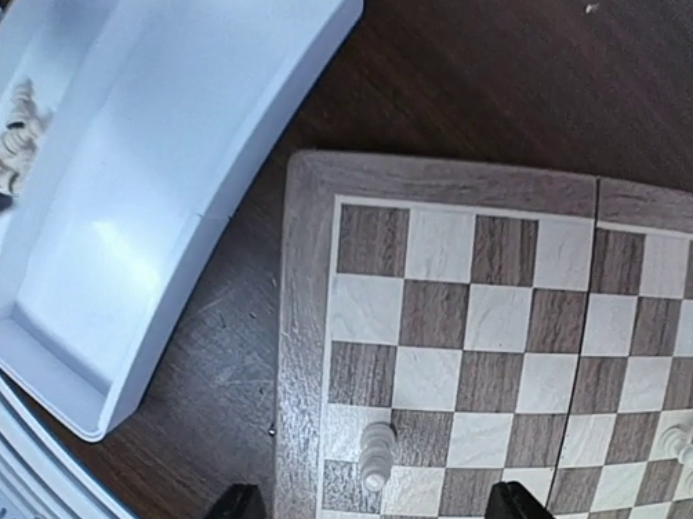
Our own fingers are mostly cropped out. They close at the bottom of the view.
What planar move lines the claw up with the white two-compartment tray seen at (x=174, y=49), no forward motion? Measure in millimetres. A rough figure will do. left 105, up 103
